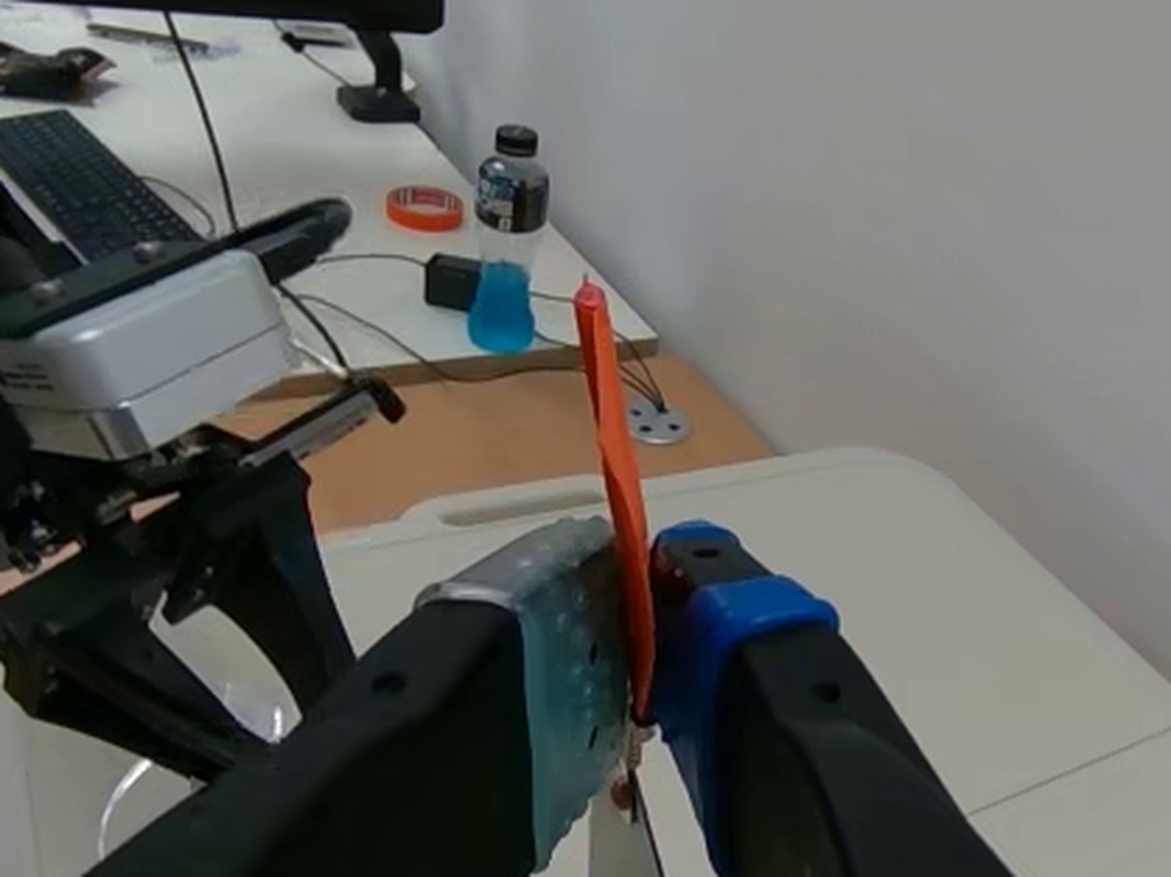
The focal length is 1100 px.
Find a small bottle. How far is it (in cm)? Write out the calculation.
Position in the image: (500, 267)
Endpoints: (502, 351), (516, 127)
Apparent size = sqrt((516 - 502)^2 + (351 - 127)^2) = 224 px
Physical size ≈ 22.5 cm
Depth = focal length * physical size / apparent size = 1100 * 22.5 / 224 = 110.5 cm
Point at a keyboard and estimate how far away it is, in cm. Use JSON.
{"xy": [71, 172], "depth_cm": 120.9}
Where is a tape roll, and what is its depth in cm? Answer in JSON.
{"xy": [416, 208], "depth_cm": 131.6}
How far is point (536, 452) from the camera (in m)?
1.019
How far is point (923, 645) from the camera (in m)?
0.581
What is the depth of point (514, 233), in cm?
106.0
